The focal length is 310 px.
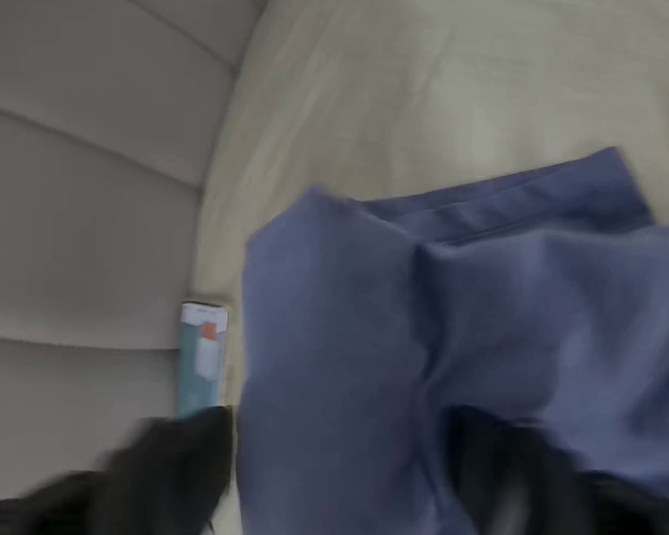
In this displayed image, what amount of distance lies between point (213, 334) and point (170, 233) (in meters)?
0.10

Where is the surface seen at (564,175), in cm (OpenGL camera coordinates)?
(10.7, 4.4, -11.3)

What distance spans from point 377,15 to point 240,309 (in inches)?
10.53

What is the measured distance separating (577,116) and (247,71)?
321 millimetres

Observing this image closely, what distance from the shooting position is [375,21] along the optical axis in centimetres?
20.2

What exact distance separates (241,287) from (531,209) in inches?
7.39

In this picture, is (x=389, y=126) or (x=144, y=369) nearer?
(x=389, y=126)

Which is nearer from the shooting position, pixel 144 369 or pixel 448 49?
pixel 448 49

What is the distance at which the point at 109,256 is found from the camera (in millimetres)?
206

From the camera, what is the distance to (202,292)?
25.4 cm

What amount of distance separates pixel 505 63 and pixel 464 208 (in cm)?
10.2

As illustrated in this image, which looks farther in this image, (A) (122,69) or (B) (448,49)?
(A) (122,69)

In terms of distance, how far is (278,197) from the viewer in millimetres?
218

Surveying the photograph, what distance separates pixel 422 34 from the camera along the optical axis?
174 mm

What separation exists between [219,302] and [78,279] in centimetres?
11.9

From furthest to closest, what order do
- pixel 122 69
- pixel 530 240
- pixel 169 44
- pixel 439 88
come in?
pixel 169 44, pixel 122 69, pixel 439 88, pixel 530 240

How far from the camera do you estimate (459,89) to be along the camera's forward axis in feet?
0.50

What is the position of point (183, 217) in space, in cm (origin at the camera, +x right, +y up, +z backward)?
(-14.3, 4.8, -26.7)

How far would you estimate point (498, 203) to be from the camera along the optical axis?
131 mm

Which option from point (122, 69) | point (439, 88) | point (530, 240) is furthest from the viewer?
point (122, 69)

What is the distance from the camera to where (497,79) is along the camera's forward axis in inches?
5.54

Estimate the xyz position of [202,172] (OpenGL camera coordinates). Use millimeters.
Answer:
(-132, 96, -282)

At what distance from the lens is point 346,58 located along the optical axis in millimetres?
210
